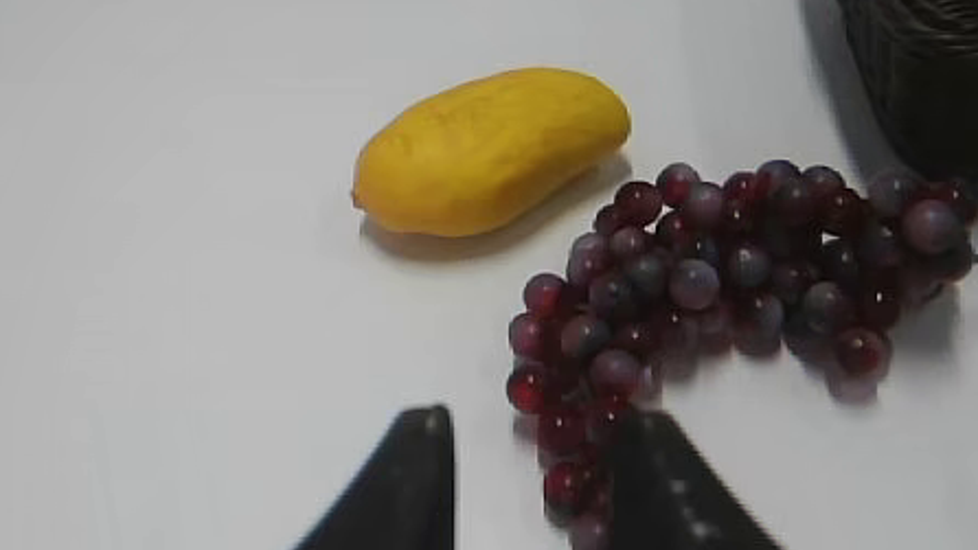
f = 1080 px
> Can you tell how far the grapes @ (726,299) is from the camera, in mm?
Roughly 400 mm from the viewpoint.
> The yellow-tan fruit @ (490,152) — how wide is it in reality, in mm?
61 mm, roughly.
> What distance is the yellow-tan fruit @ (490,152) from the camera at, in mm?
420 mm, roughly.
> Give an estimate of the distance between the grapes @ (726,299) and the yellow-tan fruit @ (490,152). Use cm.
Best guess: 10.6 cm.
